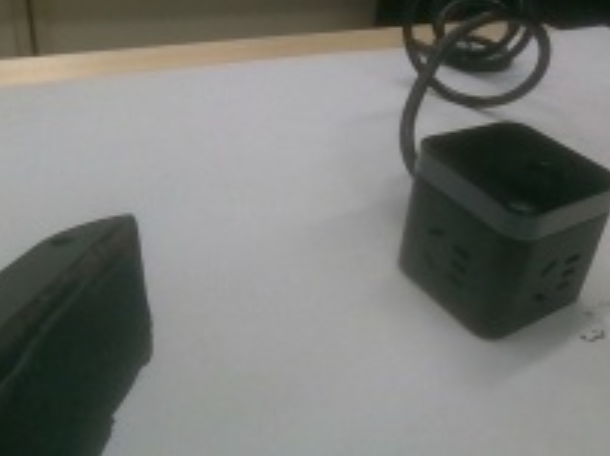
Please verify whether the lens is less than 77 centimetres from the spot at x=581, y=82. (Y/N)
Y.
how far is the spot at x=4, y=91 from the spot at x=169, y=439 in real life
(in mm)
260 millimetres.
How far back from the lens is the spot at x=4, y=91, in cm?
37.6 centimetres.
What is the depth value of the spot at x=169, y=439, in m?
0.194 metres.
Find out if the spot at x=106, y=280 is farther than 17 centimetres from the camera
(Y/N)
N.
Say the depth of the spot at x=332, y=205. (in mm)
307 millimetres.
